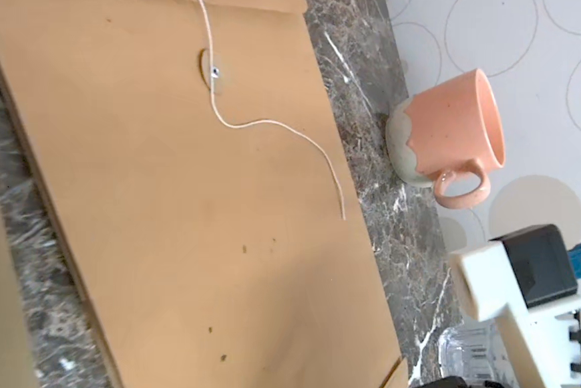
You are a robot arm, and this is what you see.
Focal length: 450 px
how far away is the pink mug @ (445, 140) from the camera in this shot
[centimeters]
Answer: 41.1 centimeters
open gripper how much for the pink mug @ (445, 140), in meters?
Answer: 0.120 meters
